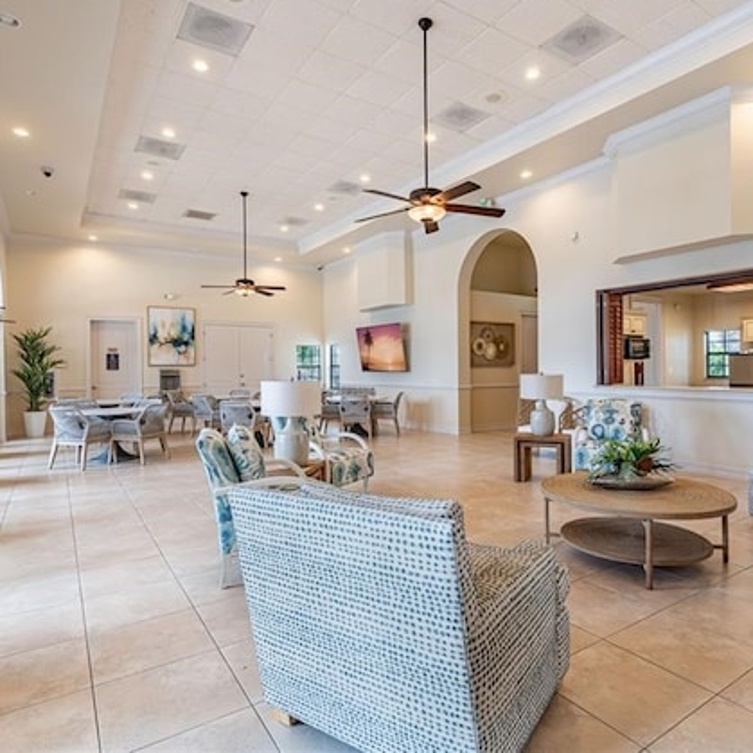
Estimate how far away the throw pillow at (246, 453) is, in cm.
322.9
